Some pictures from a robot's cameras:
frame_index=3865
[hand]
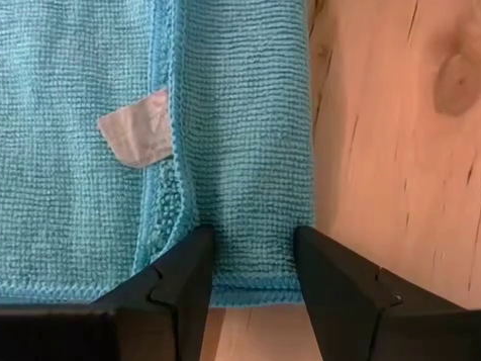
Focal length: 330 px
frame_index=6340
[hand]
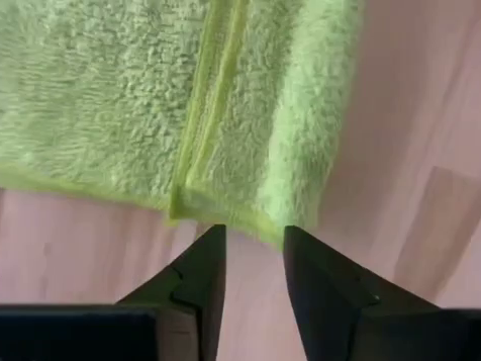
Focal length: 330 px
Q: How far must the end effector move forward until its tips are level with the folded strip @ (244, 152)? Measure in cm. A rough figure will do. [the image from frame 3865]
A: 1 cm
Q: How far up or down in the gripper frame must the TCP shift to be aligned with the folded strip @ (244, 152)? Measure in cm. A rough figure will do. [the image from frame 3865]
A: up by 3 cm
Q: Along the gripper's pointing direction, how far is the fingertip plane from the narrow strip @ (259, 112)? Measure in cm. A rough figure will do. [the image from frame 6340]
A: 3 cm
